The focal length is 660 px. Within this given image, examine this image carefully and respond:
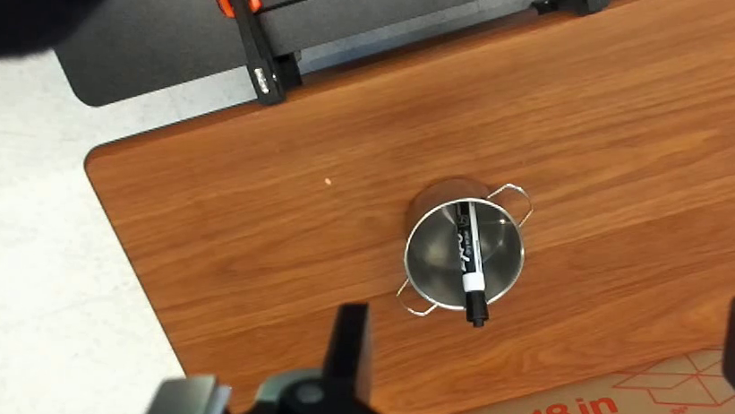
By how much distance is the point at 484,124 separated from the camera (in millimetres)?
552

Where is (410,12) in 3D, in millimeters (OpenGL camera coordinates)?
(36, 155, -537)

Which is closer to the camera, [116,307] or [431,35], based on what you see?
[431,35]

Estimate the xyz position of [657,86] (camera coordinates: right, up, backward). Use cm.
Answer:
(24.2, 10.1, -53.4)

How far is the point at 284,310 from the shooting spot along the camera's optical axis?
0.620 m

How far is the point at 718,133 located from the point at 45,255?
1340mm

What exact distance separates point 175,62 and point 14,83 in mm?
914

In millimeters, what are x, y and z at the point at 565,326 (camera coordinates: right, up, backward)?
(192, -116, -615)

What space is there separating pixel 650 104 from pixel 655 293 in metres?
0.183

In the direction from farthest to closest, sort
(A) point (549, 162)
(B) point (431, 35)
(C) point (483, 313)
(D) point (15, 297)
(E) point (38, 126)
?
(D) point (15, 297) > (E) point (38, 126) > (B) point (431, 35) > (A) point (549, 162) > (C) point (483, 313)

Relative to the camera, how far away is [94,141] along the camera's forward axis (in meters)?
1.359

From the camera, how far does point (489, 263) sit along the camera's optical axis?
570 millimetres

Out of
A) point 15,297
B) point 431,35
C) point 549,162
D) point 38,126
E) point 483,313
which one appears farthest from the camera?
point 15,297

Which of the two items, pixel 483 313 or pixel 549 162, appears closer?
pixel 483 313

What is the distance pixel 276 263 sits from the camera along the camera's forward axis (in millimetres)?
604

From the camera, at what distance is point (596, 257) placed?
590 mm

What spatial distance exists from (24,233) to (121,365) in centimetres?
35.2

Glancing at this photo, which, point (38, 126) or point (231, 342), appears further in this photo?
point (38, 126)

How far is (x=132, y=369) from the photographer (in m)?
1.543

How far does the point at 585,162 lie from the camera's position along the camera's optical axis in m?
0.559

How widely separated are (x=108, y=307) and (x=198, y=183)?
40.53 inches

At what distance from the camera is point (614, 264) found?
1.940ft

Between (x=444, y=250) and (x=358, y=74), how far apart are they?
0.556ft
